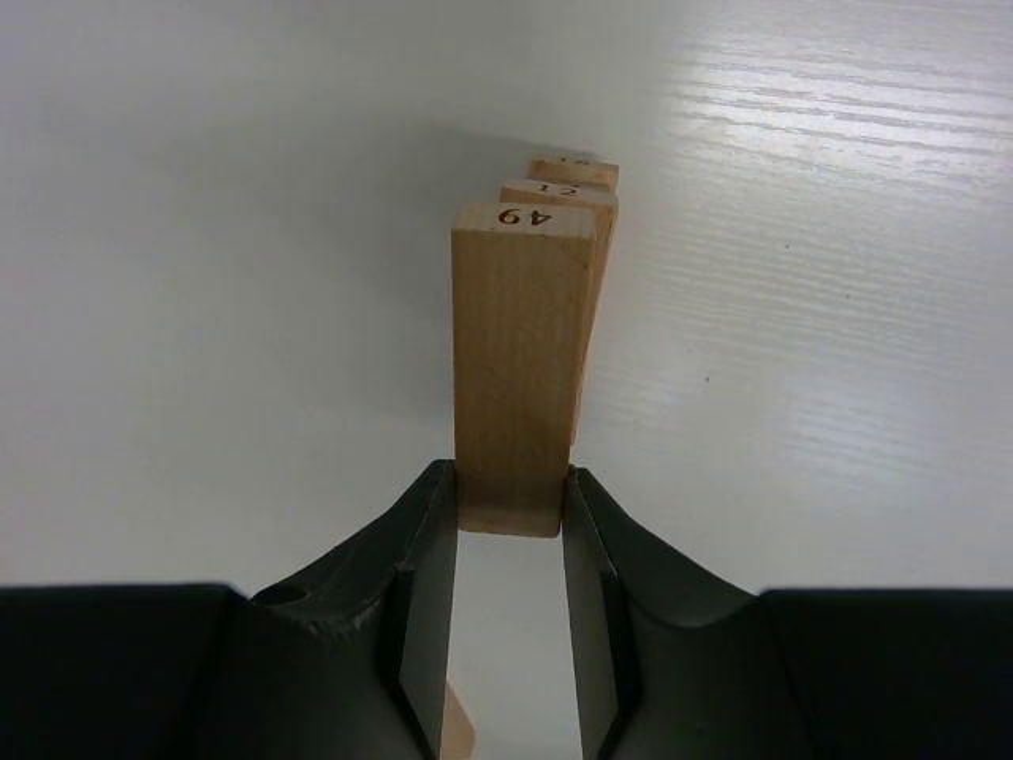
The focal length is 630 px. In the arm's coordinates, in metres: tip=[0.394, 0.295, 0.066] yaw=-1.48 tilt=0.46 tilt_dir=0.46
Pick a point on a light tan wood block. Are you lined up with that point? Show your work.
Light tan wood block: pixel (459, 732)
Spot straight below the gripper: (506, 478)
Gap right in the image ≈ -0.039 m
Gap up in the image ≈ -0.201 m
Image right, in the arm's axes = (cos(yaw), sin(yaw)) = (cos(-1.48), sin(-1.48)) = (0.091, -0.996)
Image up, in the arm's axes = (-sin(yaw), cos(yaw)) = (0.996, 0.091)
Move = gap right × image right + gap up × image up = -0.039 × (0.091, -0.996) + (-0.201) × (0.996, 0.091) = (-0.204, 0.021) m
Goal = tip + move = (0.394, 0.295) + (-0.204, 0.021) = (0.190, 0.316) m
Distance to move = √((-0.204)² + 0.021²) = 0.205 m
Lined up (within 0.02 m)? 0.205 ≥ 0.02, so no
